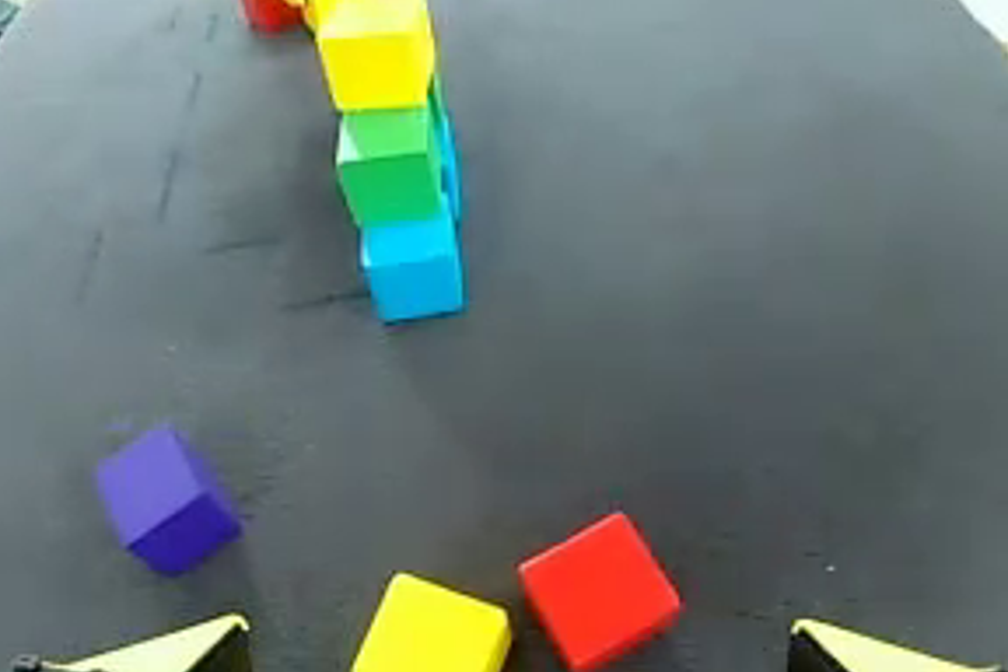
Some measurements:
In a horizontally flipped copy of this image, which side of the red cube @ 596,589 would the blue cube @ 407,260 be on, left or right? -> right
Imagine showing someone this image flipped left-to-right; which object would they see farther right, the red cube @ 596,589 or the yellow cube @ 432,652? -> the yellow cube
Looking from the camera, on which side of the green cube @ 386,152 would you fail to find the purple cube @ 169,505, left or right? -> right
